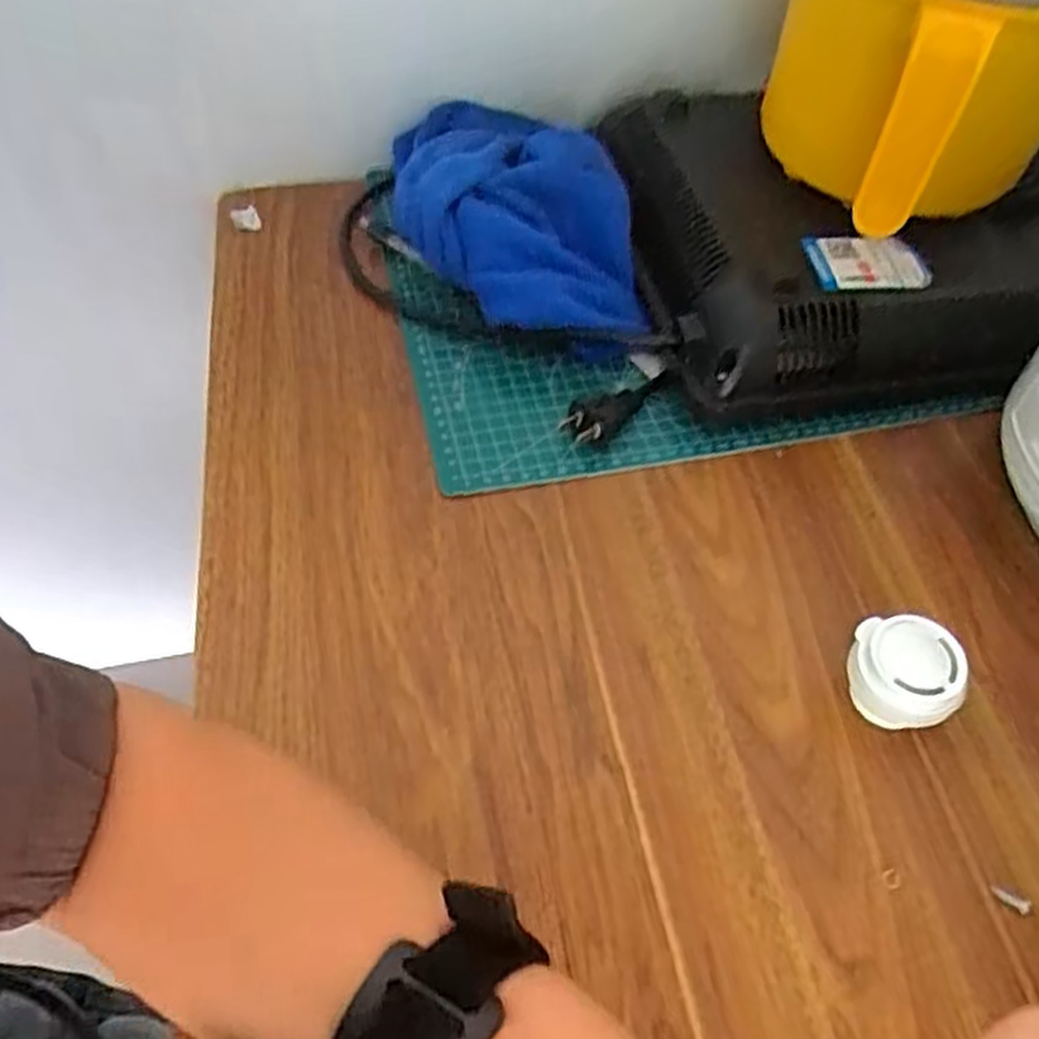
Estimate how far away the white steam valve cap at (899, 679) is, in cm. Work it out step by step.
Opposite edges: (845, 672), (969, 672)
Actual size ≈ 5.2 cm
Size in the image = 969 − 845 = 124 px
Focal length ≈ 870 px
Depth = focal length × actual size ÷ size in the image = 870 × 5.2 ÷ 124 = 36.5 cm
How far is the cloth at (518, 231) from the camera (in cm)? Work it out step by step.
Opposite edges: (389, 211), (630, 211)
Actual size ≈ 14.6 cm
Size in the image = 630 − 389 = 241 px
Depth = focal length × actual size ÷ size in the image = 870 × 14.6 ÷ 241 = 52.7 cm
